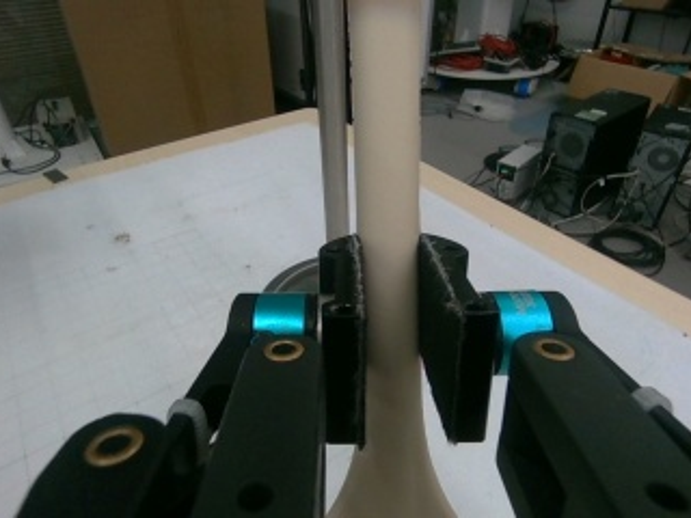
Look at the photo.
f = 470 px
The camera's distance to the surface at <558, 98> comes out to 269.5 centimetres.
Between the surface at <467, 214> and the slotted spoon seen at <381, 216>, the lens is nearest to the slotted spoon seen at <381, 216>.
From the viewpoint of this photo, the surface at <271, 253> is 47.3 centimetres away.
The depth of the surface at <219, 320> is 39.8 centimetres.
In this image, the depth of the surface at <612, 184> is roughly 161.1 centimetres.
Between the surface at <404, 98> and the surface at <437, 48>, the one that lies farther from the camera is the surface at <437, 48>.
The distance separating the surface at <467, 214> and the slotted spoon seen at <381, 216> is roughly 44.8 centimetres.
